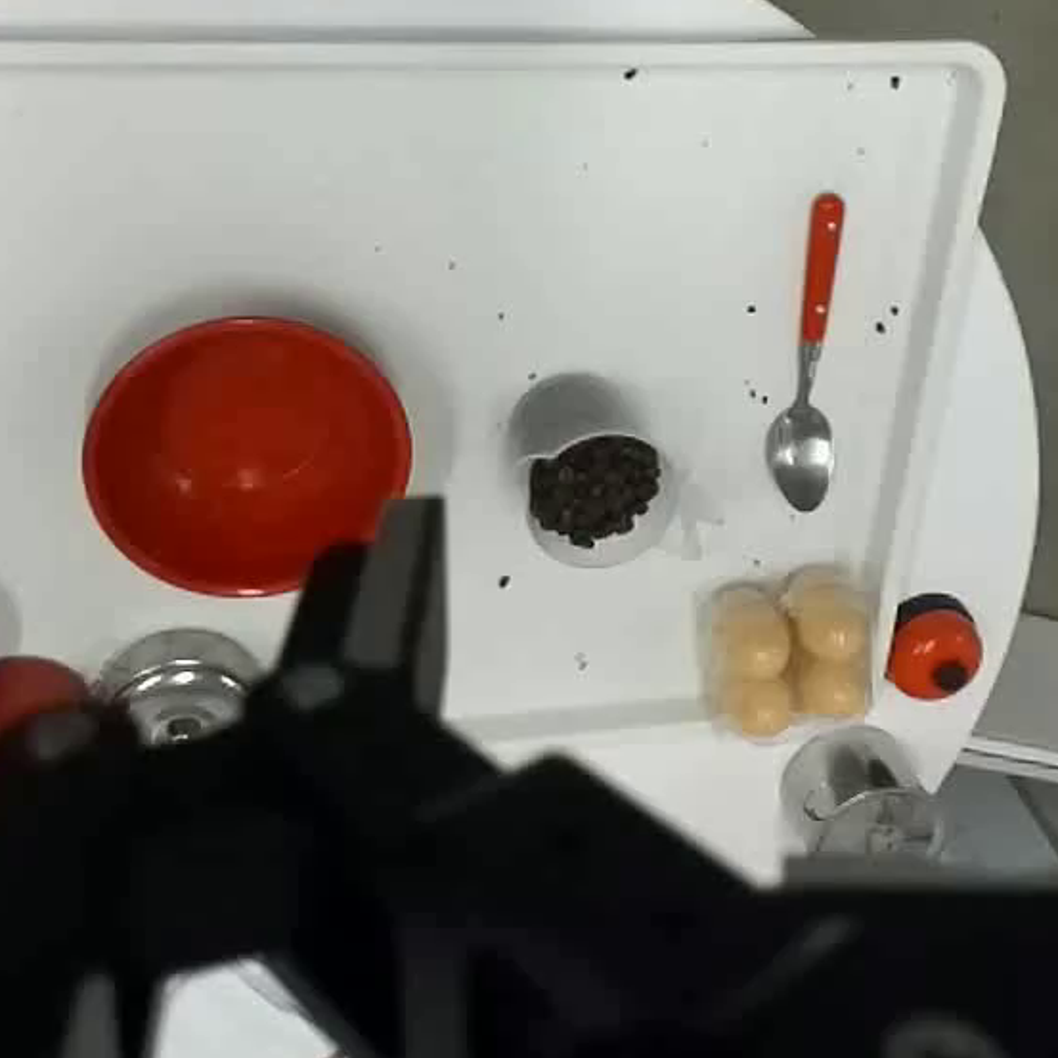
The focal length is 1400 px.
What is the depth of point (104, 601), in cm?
78.0
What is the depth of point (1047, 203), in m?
1.667
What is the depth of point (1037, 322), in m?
1.744
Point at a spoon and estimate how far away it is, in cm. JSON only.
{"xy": [800, 427], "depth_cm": 82.6}
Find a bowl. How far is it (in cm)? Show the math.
Pixel: (247, 442)
Opposite edges: (111, 538), (374, 368)
Apparent size = sqrt((374 - 111)**2 + (538 - 368)**2) = 313 px
Real size ~ 16.0 cm
Depth = focal length * real size / apparent size = 1400 * 16.0 / 313 = 71.6 cm
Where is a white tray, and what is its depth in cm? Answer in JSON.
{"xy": [511, 207], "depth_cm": 73.0}
